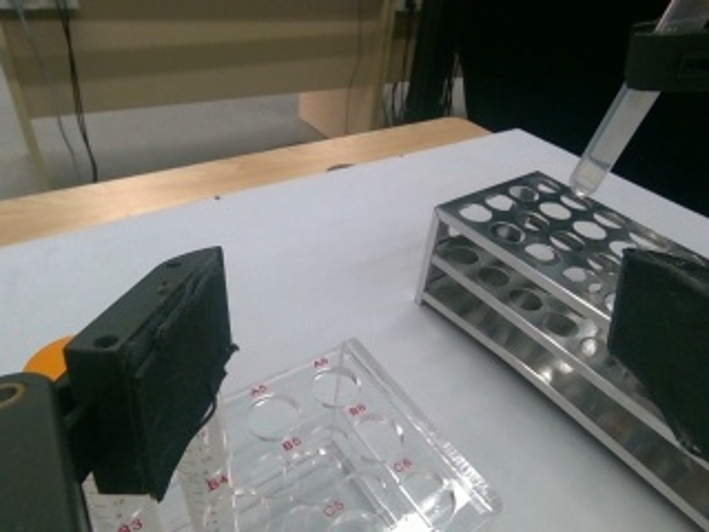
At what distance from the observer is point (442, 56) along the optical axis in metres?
1.413

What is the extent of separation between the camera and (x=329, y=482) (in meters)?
0.142

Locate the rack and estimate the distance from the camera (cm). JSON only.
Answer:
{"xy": [552, 275], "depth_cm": 23.0}

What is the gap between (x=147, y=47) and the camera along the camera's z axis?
134.5cm

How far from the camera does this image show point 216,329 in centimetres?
8.9

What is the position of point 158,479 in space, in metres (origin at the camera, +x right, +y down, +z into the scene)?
(-0.029, 0.031, 0.071)

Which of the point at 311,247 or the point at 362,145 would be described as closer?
the point at 311,247

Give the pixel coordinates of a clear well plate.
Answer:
(344,466)

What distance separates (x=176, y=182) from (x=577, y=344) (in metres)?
0.368

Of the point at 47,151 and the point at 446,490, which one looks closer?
the point at 446,490

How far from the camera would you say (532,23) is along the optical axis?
1175 mm

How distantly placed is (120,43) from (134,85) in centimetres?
11.4

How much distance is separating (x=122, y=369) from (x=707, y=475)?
0.813 feet

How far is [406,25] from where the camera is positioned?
1683mm

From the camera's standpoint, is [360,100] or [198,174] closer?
[198,174]

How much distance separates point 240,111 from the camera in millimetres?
2363

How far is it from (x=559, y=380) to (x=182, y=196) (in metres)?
0.341

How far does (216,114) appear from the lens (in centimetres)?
231.7

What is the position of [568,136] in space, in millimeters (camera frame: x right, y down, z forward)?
(533, -323, 1176)
